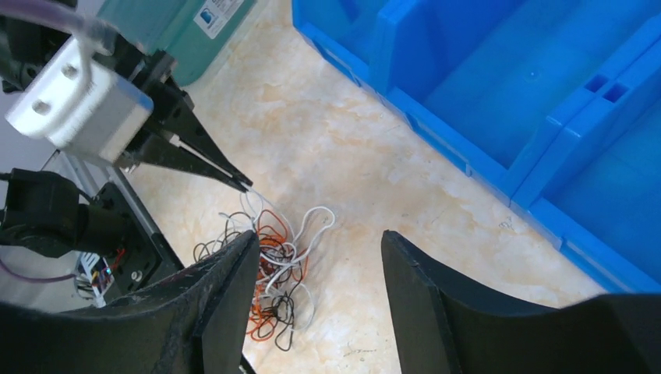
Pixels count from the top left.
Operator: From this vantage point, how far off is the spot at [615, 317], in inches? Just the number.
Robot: 1.3
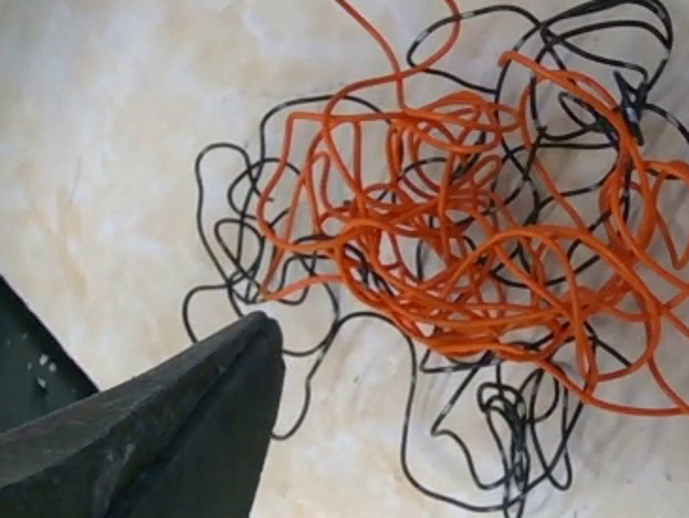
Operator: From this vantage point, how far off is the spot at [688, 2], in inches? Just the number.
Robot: 8.1
